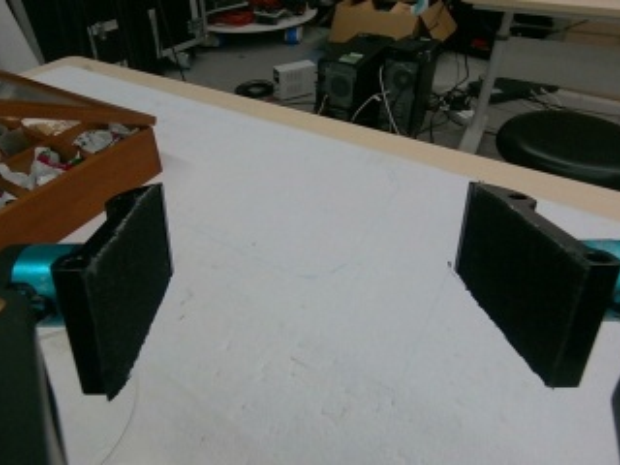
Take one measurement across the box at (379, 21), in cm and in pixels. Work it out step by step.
True span: about 67.7 cm
Edges: (334, 21), (452, 21)
Span in pixels = 452 - 334 = 118 px
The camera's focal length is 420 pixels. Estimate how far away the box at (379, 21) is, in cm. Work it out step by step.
Depth = focal length * true span / span in pixels = 420 * 67.7 / 118 = 241.0 cm
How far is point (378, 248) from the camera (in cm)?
34.5
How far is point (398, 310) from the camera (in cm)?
29.8
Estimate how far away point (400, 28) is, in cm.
227.8
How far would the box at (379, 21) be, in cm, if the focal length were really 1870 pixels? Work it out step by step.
Depth = focal length * true span / span in pixels = 1870 * 67.7 / 118 = 1072.9 cm
